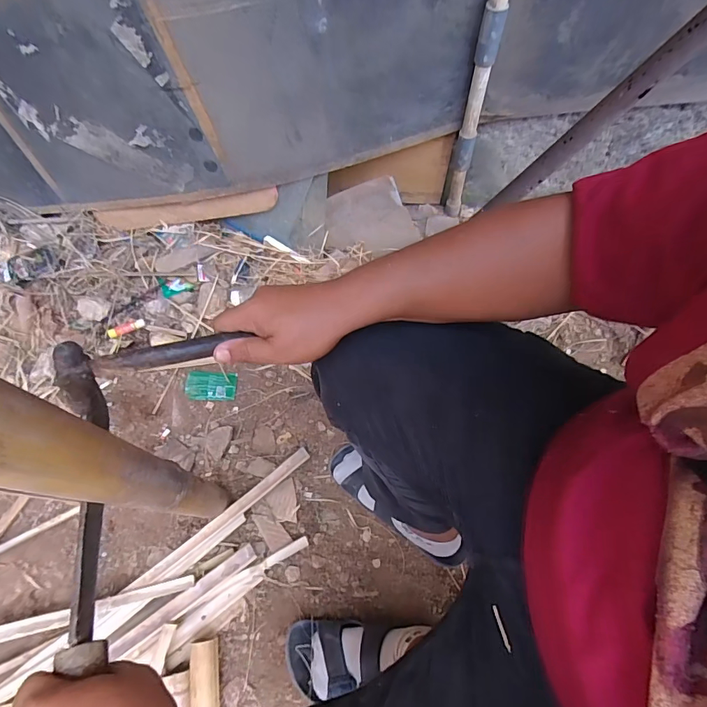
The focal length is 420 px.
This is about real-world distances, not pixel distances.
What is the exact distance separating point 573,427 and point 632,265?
0.478ft

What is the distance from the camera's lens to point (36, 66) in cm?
72.4

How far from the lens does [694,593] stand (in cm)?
20.4

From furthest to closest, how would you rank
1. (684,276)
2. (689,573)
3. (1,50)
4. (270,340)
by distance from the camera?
(1,50), (270,340), (684,276), (689,573)

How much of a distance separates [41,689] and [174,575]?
0.46 m

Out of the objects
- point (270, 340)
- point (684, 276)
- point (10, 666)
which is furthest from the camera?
point (10, 666)

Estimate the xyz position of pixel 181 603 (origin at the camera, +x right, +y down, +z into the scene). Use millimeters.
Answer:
(-263, 384, 643)

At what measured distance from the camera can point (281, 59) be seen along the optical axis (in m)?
0.66

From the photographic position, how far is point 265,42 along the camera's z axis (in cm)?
64.6

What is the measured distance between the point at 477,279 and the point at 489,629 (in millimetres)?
294

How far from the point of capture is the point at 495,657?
330 mm

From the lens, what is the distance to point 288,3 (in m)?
0.60

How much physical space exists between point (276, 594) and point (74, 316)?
707 mm

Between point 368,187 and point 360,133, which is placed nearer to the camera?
point 360,133

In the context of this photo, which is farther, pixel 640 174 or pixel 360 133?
pixel 360 133

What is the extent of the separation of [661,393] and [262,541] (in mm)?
630

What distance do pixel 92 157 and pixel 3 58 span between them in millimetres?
185

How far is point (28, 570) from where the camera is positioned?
0.72 metres

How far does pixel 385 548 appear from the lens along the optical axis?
0.70 meters

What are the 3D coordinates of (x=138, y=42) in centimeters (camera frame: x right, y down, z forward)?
(-33.3, -48.2, 65.0)

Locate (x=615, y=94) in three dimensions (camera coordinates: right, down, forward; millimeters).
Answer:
(425, -419, 680)

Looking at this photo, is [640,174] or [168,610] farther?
[168,610]

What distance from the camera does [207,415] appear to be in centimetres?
81.8
